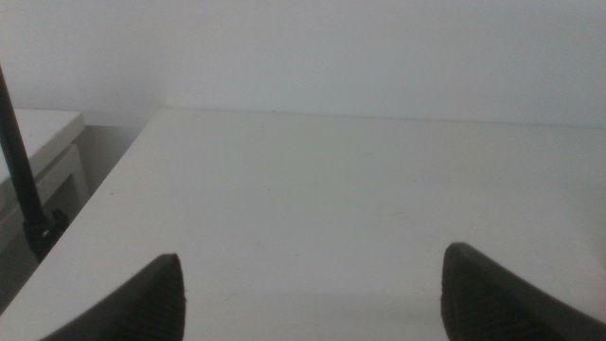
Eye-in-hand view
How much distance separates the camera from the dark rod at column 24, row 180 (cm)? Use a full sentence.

Measured from the camera, the dark rod at column 24, row 180 is 42.0 cm away.

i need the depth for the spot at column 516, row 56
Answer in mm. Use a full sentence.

Measured from the camera, the spot at column 516, row 56 is 602 mm away.

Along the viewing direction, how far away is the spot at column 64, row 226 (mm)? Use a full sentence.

In camera coordinates, the spot at column 64, row 226 has a depth of 455 mm.

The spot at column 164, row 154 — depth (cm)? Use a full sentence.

The camera is separated from the spot at column 164, row 154 by 53.7 cm.

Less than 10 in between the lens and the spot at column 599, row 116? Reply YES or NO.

NO

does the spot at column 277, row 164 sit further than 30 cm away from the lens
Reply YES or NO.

YES

